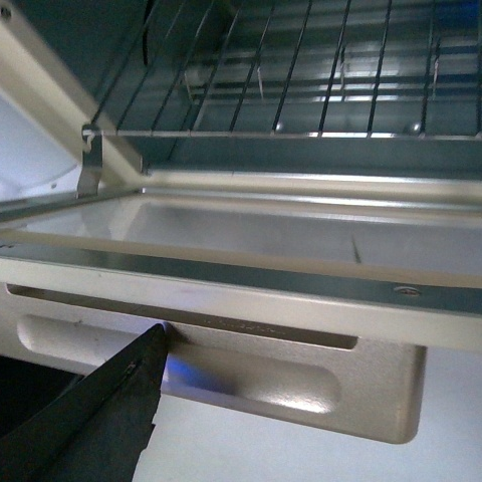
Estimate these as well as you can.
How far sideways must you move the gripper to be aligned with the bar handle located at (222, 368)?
left 1 in

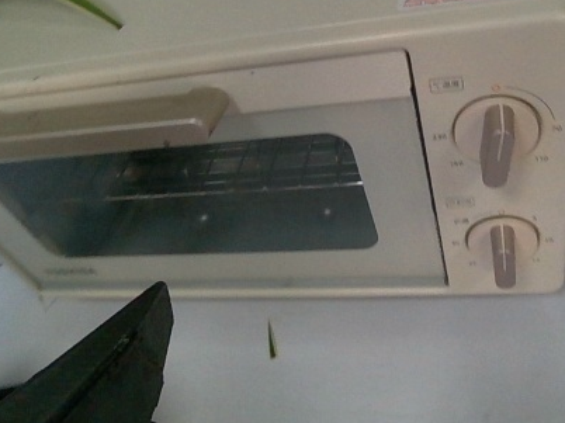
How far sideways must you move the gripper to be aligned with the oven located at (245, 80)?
left 2 in

